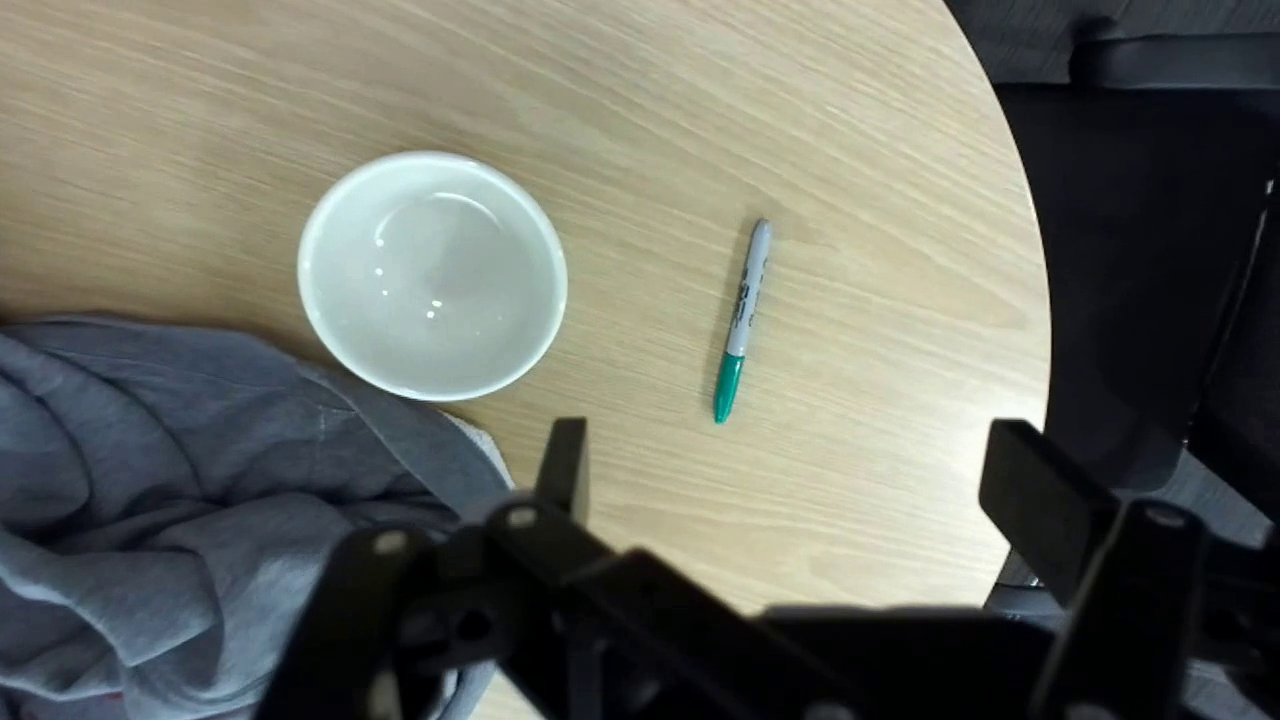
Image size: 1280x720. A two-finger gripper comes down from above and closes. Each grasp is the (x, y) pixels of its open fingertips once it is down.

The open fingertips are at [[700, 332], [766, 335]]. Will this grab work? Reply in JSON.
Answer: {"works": true}

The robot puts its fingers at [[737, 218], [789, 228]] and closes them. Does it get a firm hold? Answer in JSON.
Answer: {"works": false, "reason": "slips"}

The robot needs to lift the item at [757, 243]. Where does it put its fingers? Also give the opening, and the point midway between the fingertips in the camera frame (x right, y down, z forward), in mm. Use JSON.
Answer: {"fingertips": [[711, 320], [760, 328]], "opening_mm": 32, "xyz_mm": [56, -24, 458]}

